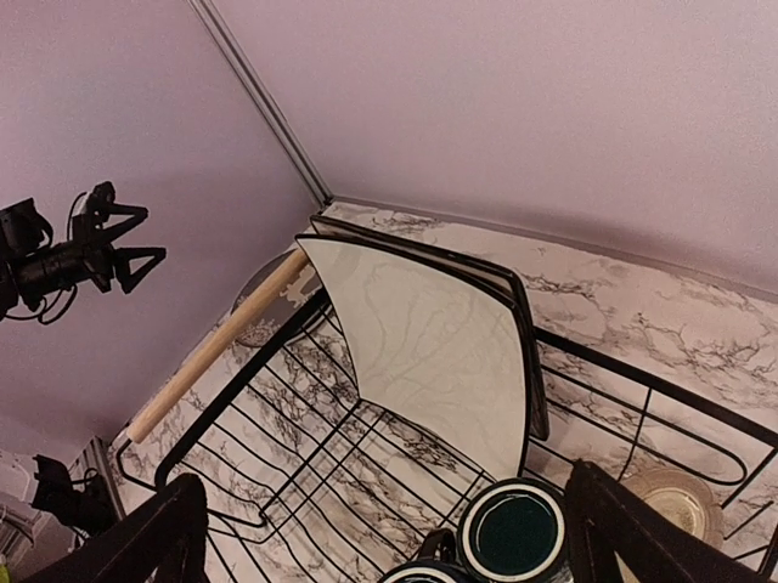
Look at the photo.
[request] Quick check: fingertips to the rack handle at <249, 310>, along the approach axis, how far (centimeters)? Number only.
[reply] 26.7
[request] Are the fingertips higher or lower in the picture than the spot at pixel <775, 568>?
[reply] higher
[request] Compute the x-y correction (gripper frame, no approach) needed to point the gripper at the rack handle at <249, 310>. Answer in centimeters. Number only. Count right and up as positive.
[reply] [-11.8, -9.4]
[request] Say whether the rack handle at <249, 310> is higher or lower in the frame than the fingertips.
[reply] higher
